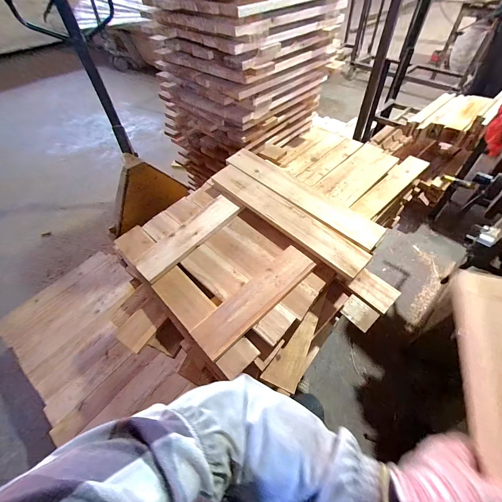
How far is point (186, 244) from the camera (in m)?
0.69
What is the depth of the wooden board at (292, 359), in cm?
60.6
